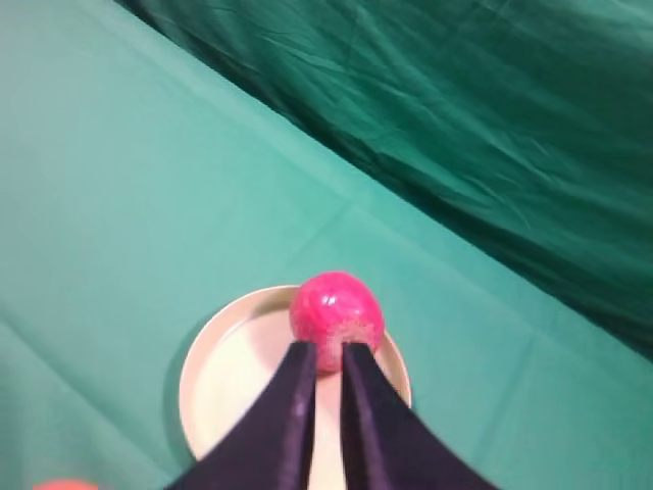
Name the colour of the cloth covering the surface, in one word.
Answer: Green
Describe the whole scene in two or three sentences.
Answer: A pale, round plate sits on a green cloth-covered surface, with a shiny pinkish-red round object near its far edge. The dark gripper fingers reach in from the bottom of the view, and part of another red object shows at the lower left. Darker green fabric hangs in folds at the upper right.
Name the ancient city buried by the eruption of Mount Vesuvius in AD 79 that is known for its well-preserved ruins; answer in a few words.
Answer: Pompeii
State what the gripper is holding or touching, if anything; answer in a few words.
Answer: Possibly touching the pinkish-red round object
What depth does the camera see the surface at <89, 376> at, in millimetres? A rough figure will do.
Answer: 358
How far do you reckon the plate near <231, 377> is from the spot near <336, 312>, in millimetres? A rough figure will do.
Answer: 90
